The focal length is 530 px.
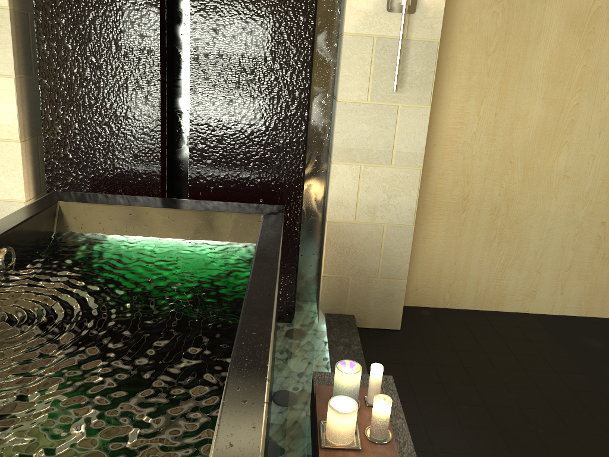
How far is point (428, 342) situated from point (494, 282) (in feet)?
2.25

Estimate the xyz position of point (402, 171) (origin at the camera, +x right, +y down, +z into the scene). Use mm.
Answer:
(502, -252, 2692)

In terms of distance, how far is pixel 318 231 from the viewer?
3.10 m

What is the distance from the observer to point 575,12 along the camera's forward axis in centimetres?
279

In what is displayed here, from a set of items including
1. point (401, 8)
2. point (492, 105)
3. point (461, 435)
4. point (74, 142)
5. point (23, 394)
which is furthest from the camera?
point (492, 105)

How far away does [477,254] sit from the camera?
10.4 ft

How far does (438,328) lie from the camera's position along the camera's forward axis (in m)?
3.02

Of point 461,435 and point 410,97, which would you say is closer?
point 461,435

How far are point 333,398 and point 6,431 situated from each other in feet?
3.15

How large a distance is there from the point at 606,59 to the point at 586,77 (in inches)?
5.4

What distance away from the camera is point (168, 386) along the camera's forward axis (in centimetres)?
126

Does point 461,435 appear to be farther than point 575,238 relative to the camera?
No

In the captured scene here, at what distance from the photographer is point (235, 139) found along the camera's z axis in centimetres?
265

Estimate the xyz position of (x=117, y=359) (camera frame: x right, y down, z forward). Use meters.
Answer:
(-0.48, 0.36, 1.35)

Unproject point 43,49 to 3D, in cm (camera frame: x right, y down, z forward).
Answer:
(-124, -81, 252)

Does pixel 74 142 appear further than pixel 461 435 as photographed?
Yes

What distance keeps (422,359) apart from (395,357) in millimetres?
139

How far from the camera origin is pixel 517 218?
312 centimetres

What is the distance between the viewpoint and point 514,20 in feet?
9.18

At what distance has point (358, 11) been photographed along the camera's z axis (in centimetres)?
247

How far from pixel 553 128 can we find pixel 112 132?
2385 millimetres

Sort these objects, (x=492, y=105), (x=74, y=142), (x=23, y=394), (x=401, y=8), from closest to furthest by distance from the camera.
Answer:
(x=23, y=394) < (x=401, y=8) < (x=74, y=142) < (x=492, y=105)

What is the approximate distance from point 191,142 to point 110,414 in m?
1.72
